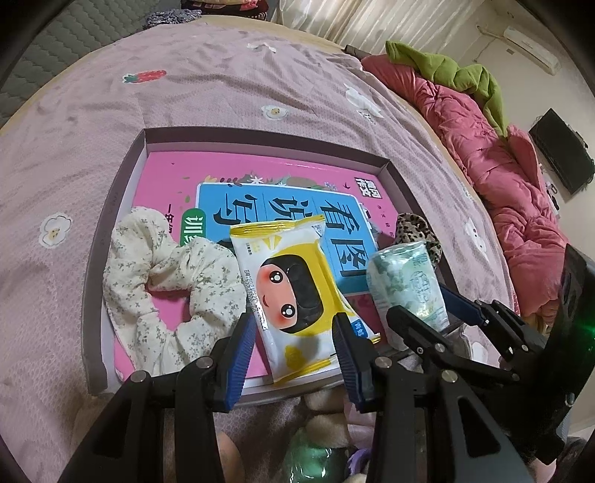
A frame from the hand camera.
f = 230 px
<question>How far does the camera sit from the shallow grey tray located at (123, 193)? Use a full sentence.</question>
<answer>From the lens, the shallow grey tray located at (123, 193) is about 0.138 m away.</answer>
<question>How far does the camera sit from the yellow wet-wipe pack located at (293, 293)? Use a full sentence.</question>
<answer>From the lens, the yellow wet-wipe pack located at (293, 293) is about 0.145 m away.</answer>
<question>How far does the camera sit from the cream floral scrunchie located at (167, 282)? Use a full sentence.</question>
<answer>From the lens, the cream floral scrunchie located at (167, 282) is about 0.117 m away.</answer>
